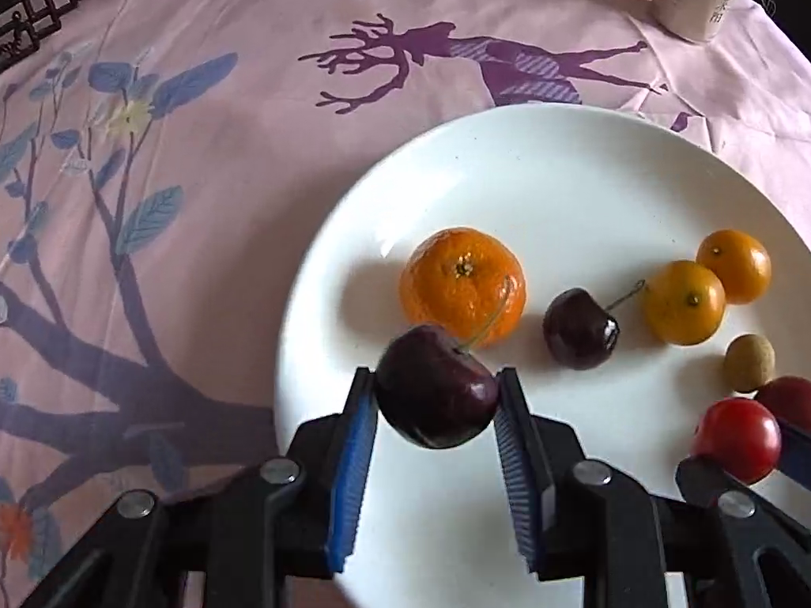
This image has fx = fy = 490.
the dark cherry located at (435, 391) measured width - 2.9 cm
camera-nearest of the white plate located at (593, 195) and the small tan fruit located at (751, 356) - the small tan fruit
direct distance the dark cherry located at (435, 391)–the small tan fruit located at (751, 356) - 15.0 cm
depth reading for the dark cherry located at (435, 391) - 10.5 cm
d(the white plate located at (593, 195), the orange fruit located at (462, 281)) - 9.8 cm
